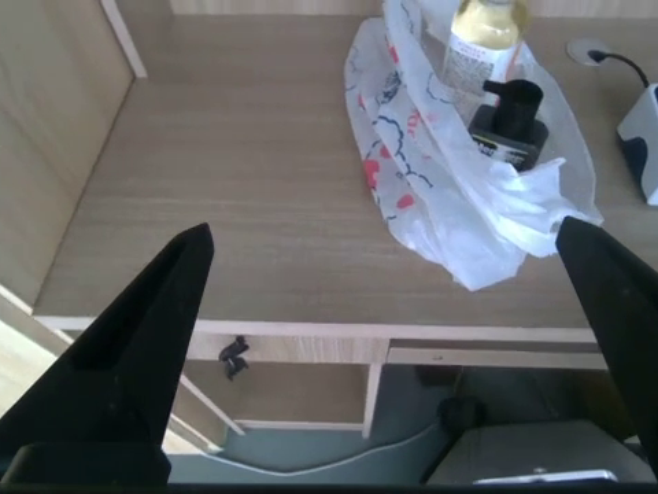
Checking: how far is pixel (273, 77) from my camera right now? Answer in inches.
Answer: 22.3
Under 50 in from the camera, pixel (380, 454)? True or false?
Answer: true
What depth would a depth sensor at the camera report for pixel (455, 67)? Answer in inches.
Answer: 16.6
